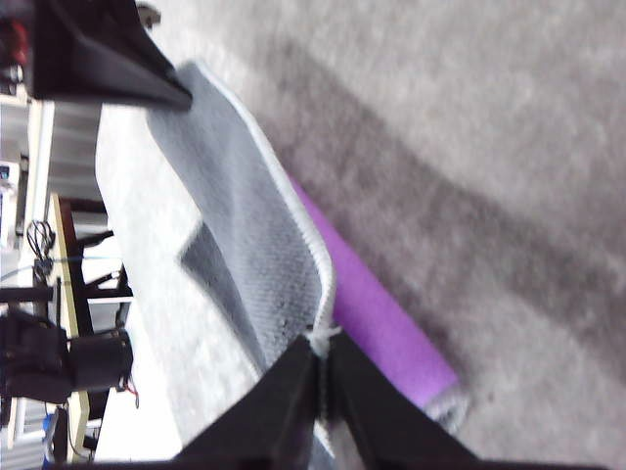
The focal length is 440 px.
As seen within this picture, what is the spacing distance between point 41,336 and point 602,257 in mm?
517

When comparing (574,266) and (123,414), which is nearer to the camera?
(574,266)

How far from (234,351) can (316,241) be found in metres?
0.195

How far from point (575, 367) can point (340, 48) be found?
0.576 feet

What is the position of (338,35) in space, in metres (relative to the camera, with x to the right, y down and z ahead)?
(0.009, -0.101, 0.226)

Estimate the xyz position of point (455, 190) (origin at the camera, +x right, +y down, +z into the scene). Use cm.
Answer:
(5.0, -1.6, 16.5)

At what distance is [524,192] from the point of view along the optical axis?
144 millimetres

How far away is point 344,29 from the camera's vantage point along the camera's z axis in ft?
0.730

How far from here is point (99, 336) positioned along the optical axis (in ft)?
1.699

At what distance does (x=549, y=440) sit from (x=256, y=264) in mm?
115

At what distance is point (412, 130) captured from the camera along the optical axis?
18.3cm

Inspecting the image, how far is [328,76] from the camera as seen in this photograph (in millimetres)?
232

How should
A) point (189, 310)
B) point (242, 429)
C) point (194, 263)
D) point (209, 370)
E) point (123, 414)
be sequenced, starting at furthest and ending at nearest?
point (123, 414), point (189, 310), point (209, 370), point (194, 263), point (242, 429)

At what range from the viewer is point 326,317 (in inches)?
4.67

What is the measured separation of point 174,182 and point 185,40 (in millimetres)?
133

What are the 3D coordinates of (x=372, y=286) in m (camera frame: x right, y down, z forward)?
(0.022, 0.022, 0.188)

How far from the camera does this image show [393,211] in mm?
189

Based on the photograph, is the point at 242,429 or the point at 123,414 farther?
the point at 123,414

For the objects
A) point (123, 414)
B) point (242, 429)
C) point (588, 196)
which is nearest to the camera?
point (242, 429)

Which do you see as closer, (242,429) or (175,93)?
(242,429)

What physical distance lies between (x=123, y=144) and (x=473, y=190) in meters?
0.551

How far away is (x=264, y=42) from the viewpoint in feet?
0.952

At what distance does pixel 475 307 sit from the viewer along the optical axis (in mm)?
156
